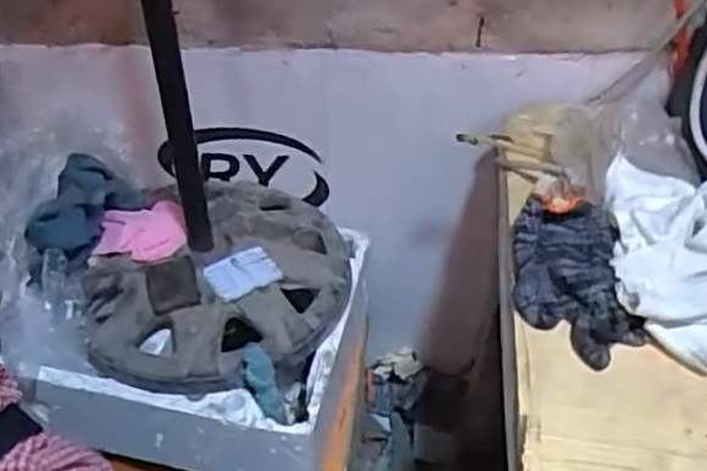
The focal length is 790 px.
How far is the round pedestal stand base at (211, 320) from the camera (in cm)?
81.6
